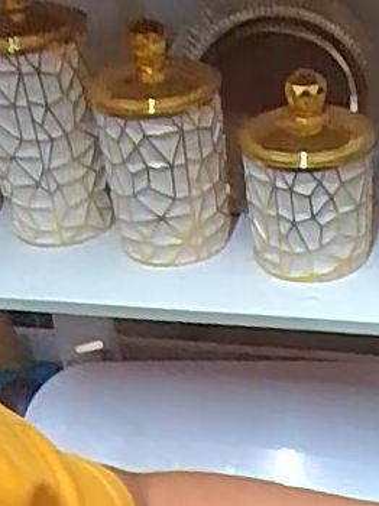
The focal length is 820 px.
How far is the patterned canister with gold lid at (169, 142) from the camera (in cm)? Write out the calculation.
Edges: (148, 18), (169, 267)
True span ≈ 21.2 cm
Apparent span = sqrt((169 - 148)^2 + (267 - 18)^2) = 250 px
Distance = focal length * true span / apparent span = 820 * 21.2 / 250 = 69.5 cm
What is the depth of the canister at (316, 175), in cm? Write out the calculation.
Edges: (307, 69), (307, 281)
True span ≈ 17.4 cm
Apparent span = 281 - 69 = 212 px
Distance = focal length * true span / apparent span = 820 * 17.4 / 212 = 67.3 cm
